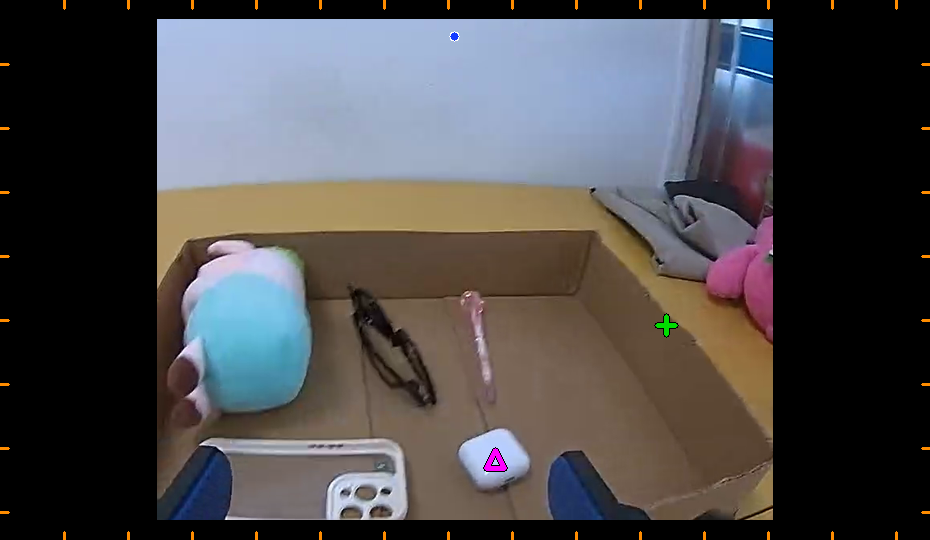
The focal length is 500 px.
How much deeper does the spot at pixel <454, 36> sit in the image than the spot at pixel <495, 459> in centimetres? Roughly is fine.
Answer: 52 cm farther.
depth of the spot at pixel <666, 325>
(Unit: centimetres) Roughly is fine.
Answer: The camera is 42 cm from the spot at pixel <666, 325>.
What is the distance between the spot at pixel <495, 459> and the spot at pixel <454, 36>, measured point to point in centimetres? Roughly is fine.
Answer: That's roughly 77 cm.
